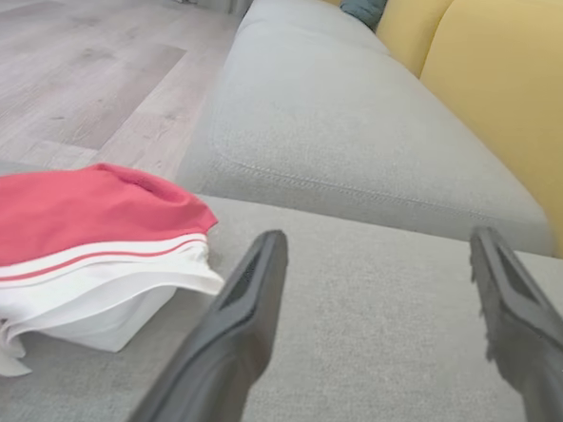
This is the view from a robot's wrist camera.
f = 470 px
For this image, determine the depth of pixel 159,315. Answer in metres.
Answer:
About 0.286 m.
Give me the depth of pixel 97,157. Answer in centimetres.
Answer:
About 121.2 cm.
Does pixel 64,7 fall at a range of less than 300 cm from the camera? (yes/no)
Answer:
Yes.
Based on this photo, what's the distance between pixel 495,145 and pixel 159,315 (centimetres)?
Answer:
About 89.0 cm.
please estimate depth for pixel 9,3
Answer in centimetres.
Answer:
About 225.7 cm.
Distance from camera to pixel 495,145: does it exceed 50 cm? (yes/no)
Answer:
Yes.
